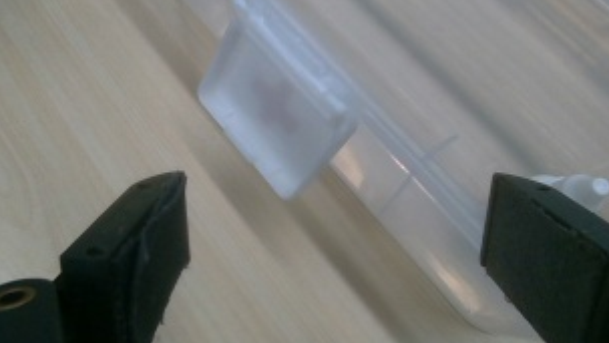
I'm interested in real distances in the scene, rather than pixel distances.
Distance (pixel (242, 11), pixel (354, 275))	0.143 meters.
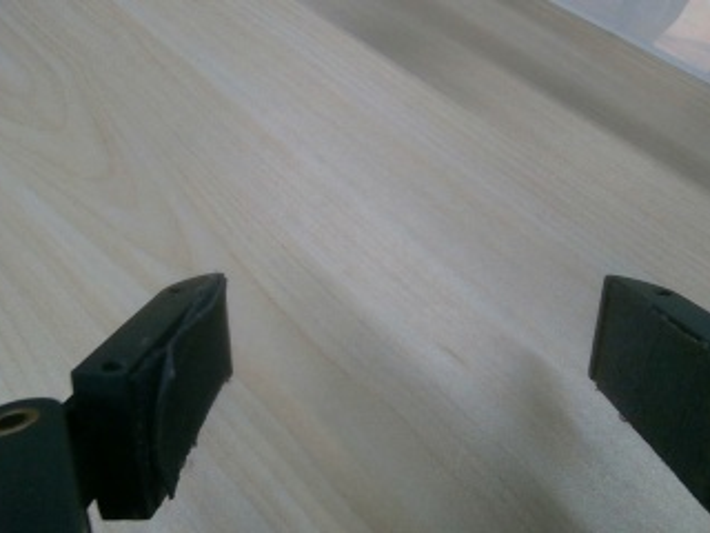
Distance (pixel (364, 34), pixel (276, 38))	0.032 meters.
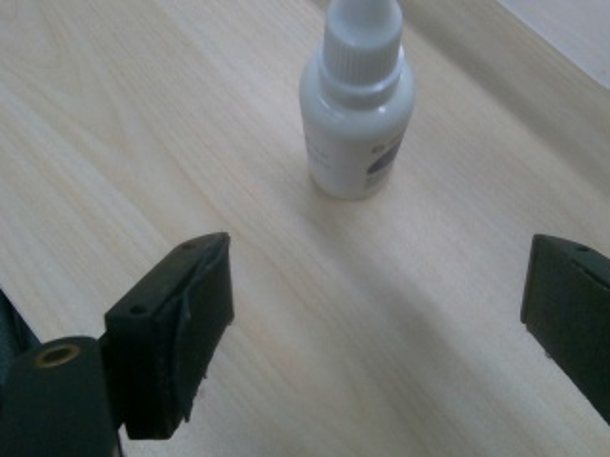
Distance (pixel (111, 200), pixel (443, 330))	0.126 meters.
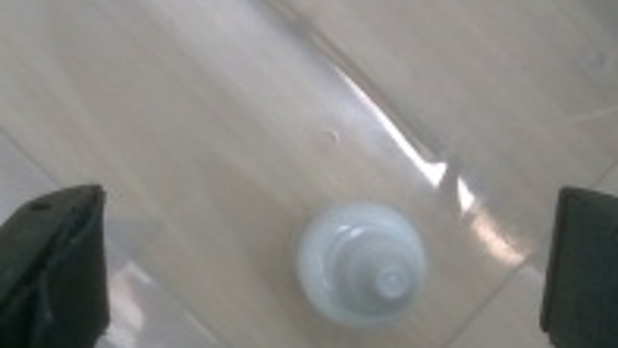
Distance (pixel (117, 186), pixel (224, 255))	0.040 meters.
